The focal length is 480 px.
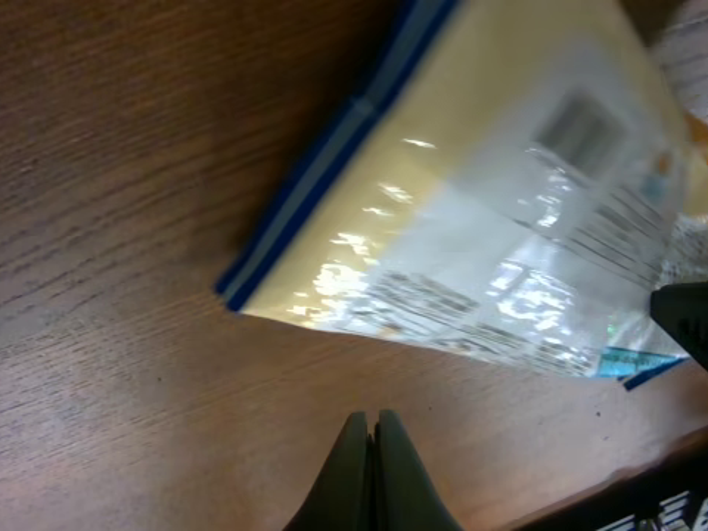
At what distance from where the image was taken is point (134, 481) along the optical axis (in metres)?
0.214

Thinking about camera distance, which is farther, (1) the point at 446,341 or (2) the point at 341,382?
(2) the point at 341,382

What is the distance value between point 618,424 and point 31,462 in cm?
31.4

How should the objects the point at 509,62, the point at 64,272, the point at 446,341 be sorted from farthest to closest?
the point at 446,341 > the point at 64,272 > the point at 509,62

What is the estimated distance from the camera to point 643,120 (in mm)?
153

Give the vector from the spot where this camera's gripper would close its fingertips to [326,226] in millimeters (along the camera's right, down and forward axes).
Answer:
(-12, -46, 49)

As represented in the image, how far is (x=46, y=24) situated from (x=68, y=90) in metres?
0.015

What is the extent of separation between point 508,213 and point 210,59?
3.97 inches

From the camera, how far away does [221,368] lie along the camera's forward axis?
0.189 meters

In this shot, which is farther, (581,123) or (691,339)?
(691,339)

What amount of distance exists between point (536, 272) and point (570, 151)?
45mm

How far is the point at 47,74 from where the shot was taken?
0.122 metres

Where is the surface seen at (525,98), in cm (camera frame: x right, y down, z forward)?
(5.0, -4.9, 13.7)

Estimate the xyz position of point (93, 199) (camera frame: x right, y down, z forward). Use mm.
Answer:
(-75, -19, 142)

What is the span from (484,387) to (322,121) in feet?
0.523

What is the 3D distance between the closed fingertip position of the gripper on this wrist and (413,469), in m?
0.027

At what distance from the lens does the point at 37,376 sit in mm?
171

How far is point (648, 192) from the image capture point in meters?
0.167

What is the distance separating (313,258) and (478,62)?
73mm

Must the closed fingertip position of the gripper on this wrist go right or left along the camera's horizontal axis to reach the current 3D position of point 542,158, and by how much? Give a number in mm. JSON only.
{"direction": "right", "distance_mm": 56}

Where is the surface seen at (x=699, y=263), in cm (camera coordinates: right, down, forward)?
(14.4, -0.1, 19.0)

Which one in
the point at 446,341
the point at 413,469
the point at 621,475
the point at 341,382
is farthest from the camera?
the point at 621,475

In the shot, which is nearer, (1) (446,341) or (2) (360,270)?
(2) (360,270)

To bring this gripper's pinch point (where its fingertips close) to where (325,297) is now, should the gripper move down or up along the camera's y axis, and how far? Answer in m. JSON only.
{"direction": "up", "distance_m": 0.024}

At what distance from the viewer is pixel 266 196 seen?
0.154 m

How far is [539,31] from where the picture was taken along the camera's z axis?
0.424 ft

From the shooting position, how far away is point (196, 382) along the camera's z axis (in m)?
0.191
